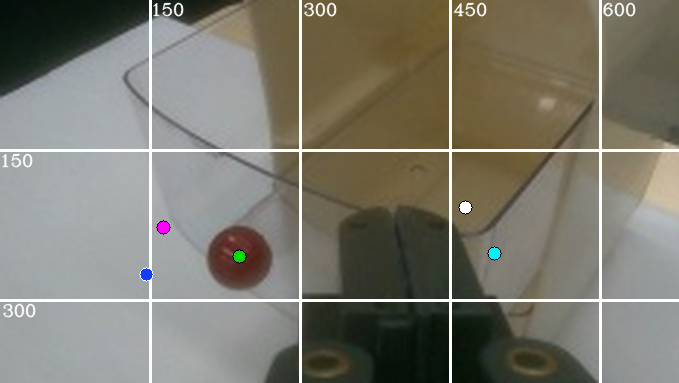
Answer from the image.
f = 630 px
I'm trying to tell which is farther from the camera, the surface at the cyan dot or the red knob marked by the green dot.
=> The red knob marked by the green dot
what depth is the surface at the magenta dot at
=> About 374 millimetres
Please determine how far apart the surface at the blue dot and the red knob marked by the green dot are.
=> About 202 millimetres
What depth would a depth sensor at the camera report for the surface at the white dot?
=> About 349 millimetres
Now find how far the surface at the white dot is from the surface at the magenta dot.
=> About 176 millimetres
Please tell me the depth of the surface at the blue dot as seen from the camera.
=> About 347 millimetres
